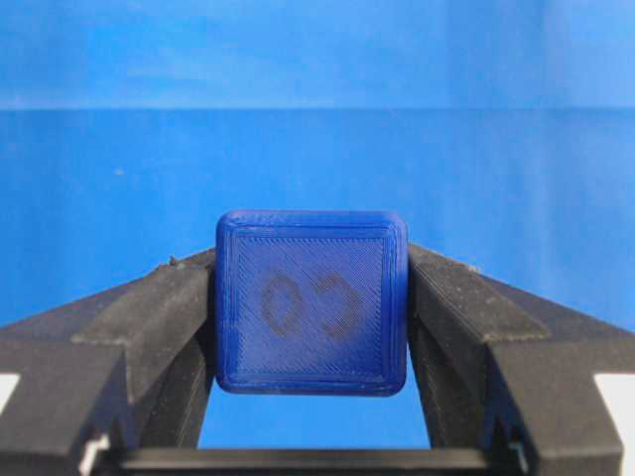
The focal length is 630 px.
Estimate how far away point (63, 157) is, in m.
0.39
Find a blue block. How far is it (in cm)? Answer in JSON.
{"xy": [312, 283], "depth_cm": 13.6}
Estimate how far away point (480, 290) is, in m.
0.12
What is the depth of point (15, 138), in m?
0.39
